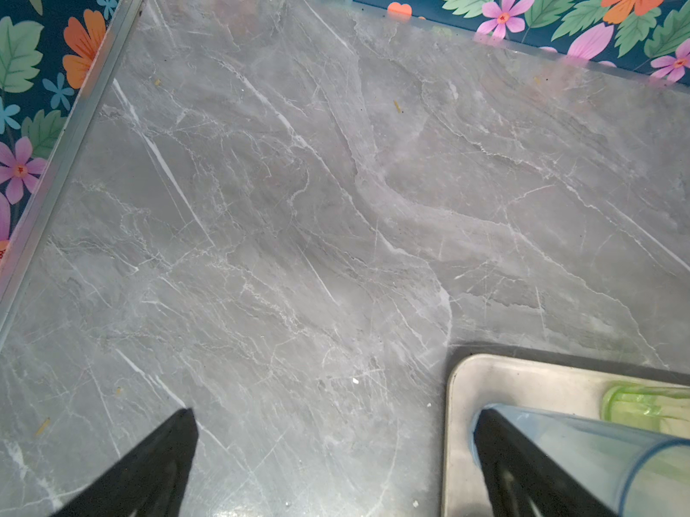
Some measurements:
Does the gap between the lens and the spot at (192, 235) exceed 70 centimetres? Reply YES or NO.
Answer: NO.
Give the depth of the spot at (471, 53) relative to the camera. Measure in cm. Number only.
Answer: 36.9
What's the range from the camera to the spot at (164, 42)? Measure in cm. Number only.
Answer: 32.1
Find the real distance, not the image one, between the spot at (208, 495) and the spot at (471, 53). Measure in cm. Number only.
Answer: 51.6
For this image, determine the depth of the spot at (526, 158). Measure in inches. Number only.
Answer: 13.4
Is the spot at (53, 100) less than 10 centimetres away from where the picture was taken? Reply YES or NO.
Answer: NO.
